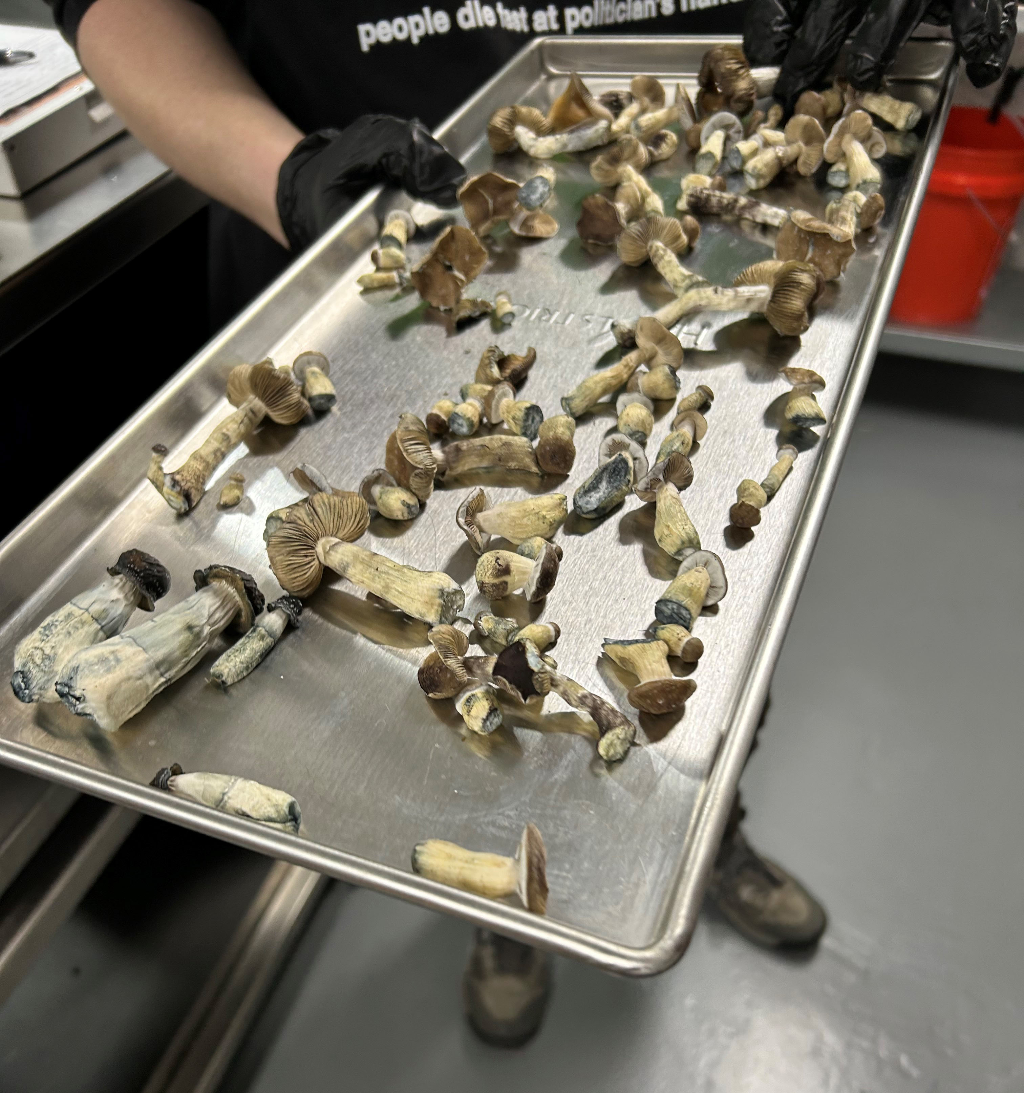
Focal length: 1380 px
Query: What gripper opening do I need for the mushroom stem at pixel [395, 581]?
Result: 1.9 cm
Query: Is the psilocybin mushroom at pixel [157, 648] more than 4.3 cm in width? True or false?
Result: false
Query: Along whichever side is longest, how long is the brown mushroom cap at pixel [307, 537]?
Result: 6.1 cm
